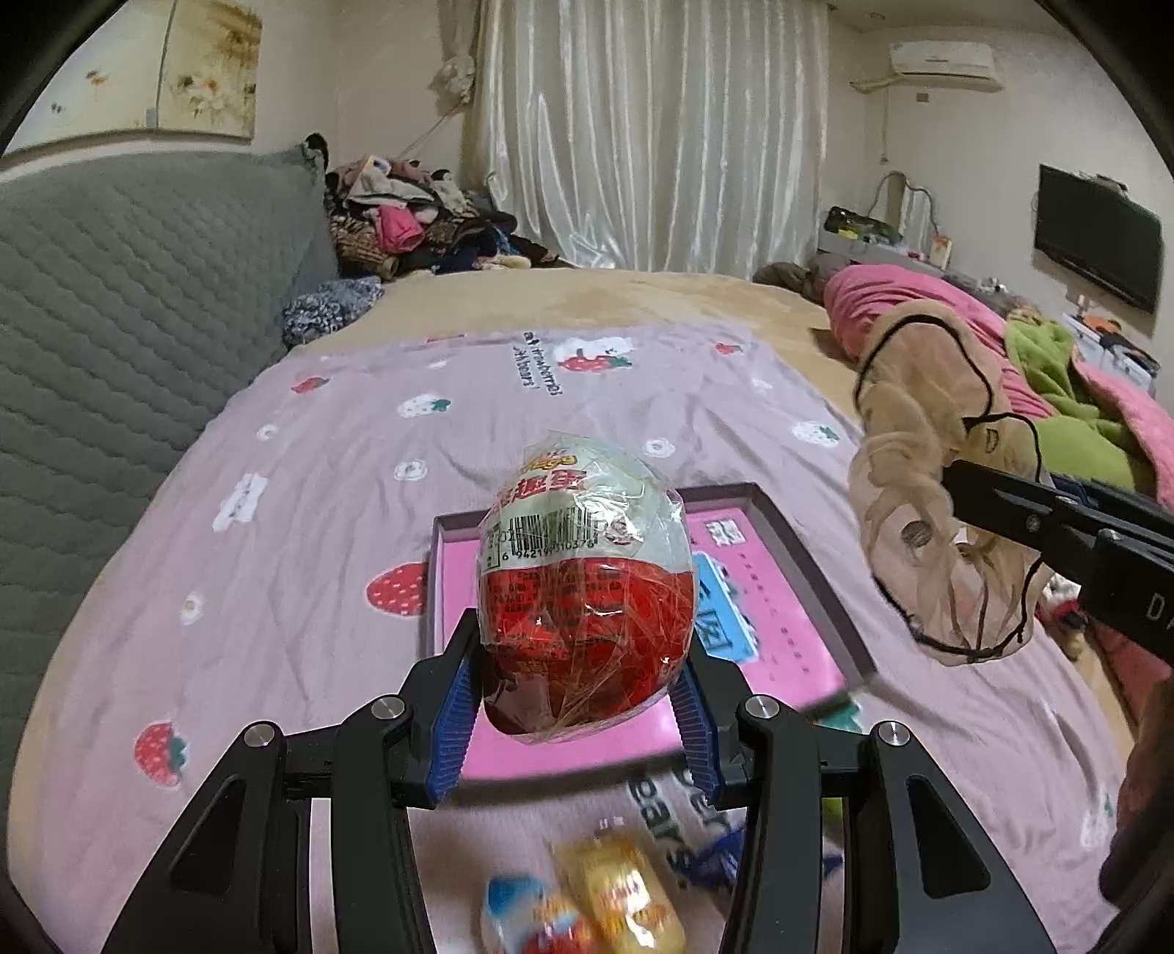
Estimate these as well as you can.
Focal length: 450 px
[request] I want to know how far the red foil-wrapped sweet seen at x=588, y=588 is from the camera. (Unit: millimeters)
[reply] Roughly 86 millimeters.
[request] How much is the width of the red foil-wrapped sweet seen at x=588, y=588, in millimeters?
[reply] Roughly 47 millimeters.
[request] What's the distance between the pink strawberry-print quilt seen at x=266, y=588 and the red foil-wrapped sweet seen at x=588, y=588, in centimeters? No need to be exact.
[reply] Roughly 37 centimeters.
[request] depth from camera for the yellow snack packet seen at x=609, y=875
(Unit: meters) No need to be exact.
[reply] Roughly 0.17 meters.
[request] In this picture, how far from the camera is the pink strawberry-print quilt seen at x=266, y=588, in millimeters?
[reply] Roughly 328 millimeters.
